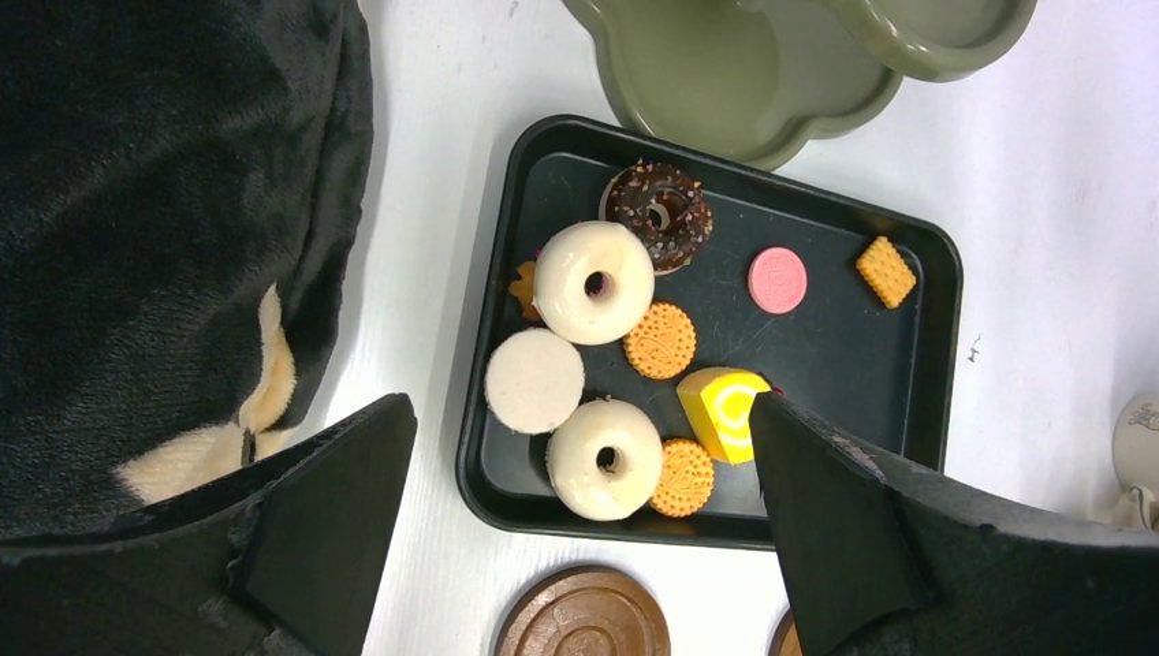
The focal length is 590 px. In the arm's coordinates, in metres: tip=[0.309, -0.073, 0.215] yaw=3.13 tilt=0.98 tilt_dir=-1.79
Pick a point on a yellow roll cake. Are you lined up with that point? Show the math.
Yellow roll cake: pixel (723, 413)
Where the gripper would land if lowered vertically: (487, 386)
Gap right in the picture ≈ 0.141 m
Gap up in the picture ≈ -0.017 m
Picture right, in the arm's axes = (cos(yaw), sin(yaw)) = (cos(3.13), sin(3.13)) = (-1.000, 0.012)
Picture up, in the arm's axes = (-sin(yaw), cos(yaw)) = (-0.012, -1.000)
Move = gap right * picture right + gap up * picture up = 0.141 * (-1.000, 0.012) + (-0.017) * (-0.012, -1.000) = (-0.141, 0.019) m
Goal = tip + move = (0.309, -0.073) + (-0.141, 0.019) = (0.168, -0.054) m
Distance to move = sqrt((-0.141)^2 + 0.019^2) = 0.142 m
Lined up (within 0.02 m)? 0.142 >= 0.02, so no
